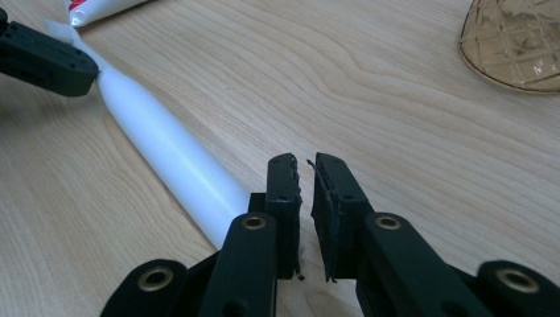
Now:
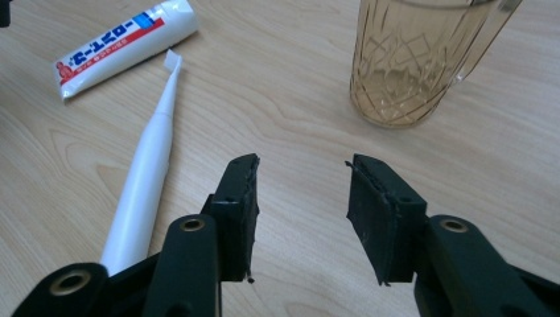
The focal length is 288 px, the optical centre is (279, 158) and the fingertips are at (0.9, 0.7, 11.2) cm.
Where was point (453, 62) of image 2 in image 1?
out of view
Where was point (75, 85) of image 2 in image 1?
[86, 11]
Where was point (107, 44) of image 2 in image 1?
out of view
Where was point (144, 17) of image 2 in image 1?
out of view
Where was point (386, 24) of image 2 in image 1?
out of view
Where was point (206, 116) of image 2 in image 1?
[251, 61]
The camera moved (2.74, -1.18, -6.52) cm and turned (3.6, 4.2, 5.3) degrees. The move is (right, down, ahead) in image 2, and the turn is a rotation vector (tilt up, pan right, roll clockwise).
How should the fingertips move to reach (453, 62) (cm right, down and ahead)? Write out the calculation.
In image 1: out of view, so can't triangulate
Depth by eye: about 18.5 cm
Right of the camera = (x - centre x) * depth / focal length = (453 - 279) * 18.5 / 288 = 11.2 cm
Down from the camera = (y - centre y) * depth / focal length = (62 - 158) * 18.5 / 288 = -6.2 cm
Offset = (right, down, depth) - fingertips = (11.2, -6.2, 18.5) - (0.9, 0.7, 11.2) = (10.3, -6.9, 7.3) cm
If I closed now, would that point be between the fingertips? no
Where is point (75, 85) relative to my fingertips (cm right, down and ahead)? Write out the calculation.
In image 1: (86, 11)
Lens distortion: small
With the camera's turn undone = (86, 11) rotated by (-3.6, -4.2, -5.3) degrees = (47, 45)
Parallax in y = 45 - 85 = -40 px
Pixels from centre = 45 - 158 = -113 px
Depth = (focal length * move down - pixels from centre * move ahead) / parallax = (288 * (-1.18) - (-113) * (-6.52)) / (-40) = (-339.84 - 736.76) / (-40) = -1076.6 / (-40) = 26.9 cm
Right of the camera: about -19.2 cm
Down from the camera: about -6.9 cm
Offset = (right, down, depth) - fingertips = (-19.2, -6.9, 26.9) - (0.9, 0.7, 11.2) = (-20.1, -7.6, 15.7) cm
If I closed now, would that point be between the fingertips? no
